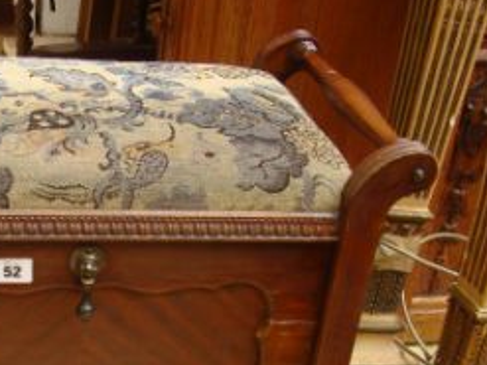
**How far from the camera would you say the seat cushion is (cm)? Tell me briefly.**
Somewhere near 129cm.

